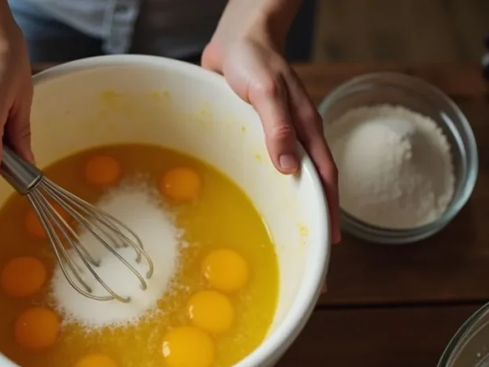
The surface at <40, 13> and the large white bowl at <166, 124> differ in depth, and the closer of them is the large white bowl at <166, 124>.
The picture puts the glass bowl of flour at <398, 157> at a depth of 96.8 cm.
The scene depth at the metal whisk at <66, 233> is 94.4 cm.
Looking through the camera, the glass bowl at <427, 107> is about 104.9 cm away.
The scene depth at the surface at <118, 310> is 93.1 cm.
The estimated depth of the surface at <204, 349> from the camera is 90.8 cm.
